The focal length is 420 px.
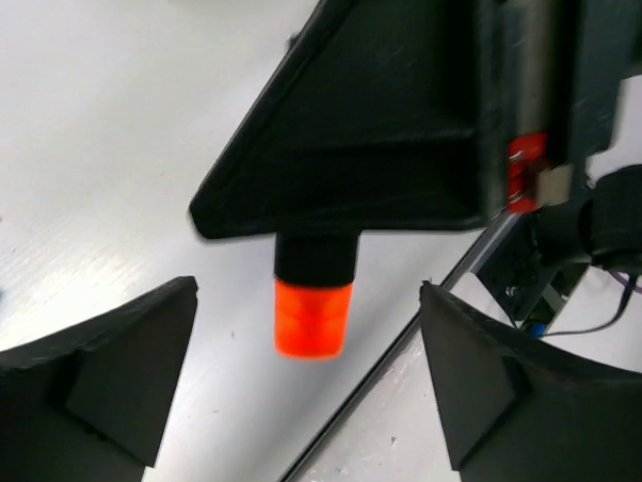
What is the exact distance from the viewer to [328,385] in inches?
13.90

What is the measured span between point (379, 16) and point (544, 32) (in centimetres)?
3.4

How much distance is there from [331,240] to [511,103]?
2.41 inches

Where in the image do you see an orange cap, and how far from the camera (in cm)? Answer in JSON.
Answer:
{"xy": [315, 316], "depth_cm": 13.9}

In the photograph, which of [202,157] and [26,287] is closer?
[26,287]

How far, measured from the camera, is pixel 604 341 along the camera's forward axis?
19.01 inches

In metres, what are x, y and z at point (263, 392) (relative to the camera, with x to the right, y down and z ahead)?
(-0.045, 0.121, 0.332)

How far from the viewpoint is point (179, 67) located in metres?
0.333

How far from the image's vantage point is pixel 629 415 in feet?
0.157

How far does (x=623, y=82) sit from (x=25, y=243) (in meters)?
0.331

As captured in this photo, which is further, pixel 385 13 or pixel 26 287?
pixel 26 287

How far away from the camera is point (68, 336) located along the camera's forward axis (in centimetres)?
9.1

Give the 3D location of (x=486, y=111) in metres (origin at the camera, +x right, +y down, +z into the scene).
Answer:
(0.036, -0.028, 0.089)

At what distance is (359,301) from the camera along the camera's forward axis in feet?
1.218

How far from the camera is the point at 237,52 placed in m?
0.352

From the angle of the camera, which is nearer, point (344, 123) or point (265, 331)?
point (344, 123)

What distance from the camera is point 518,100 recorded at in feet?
0.300

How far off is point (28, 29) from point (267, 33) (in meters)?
0.178
